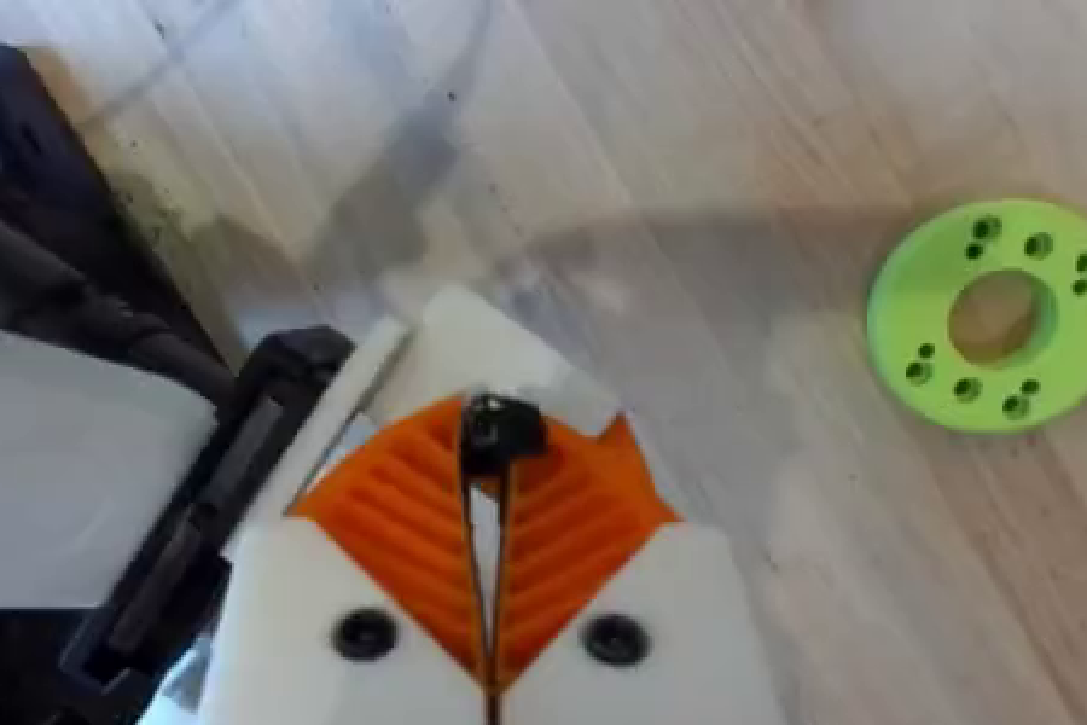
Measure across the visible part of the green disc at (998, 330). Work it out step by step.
Real span ≈ 8.5 cm
Edge pixels: (998, 201), (998, 431)
Span in the image = 431 - 201 = 230 px
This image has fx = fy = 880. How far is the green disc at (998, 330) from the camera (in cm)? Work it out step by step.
Distance = focal length × real span / span in the image = 880 × 8.5 / 230 = 32.5 cm
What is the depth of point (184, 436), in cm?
19.6
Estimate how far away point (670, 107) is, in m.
0.35
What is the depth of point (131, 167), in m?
0.40
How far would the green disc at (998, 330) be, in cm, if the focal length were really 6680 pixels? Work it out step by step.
Distance = focal length × real span / span in the image = 6680 × 8.5 / 230 = 246.9 cm
